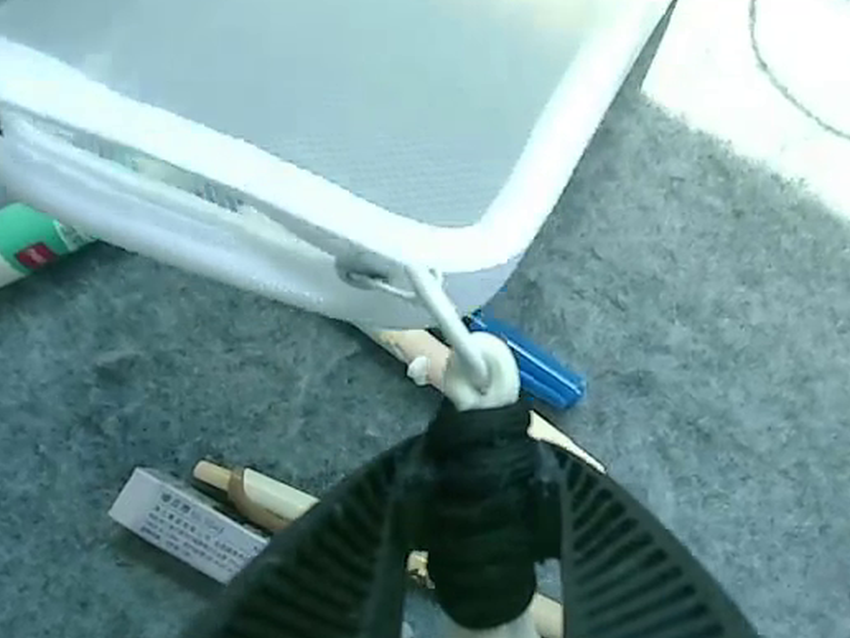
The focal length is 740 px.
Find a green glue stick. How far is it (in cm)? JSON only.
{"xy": [20, 234], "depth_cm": 21.6}
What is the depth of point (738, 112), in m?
0.263
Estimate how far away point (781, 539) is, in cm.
23.4
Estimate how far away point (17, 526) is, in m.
0.218
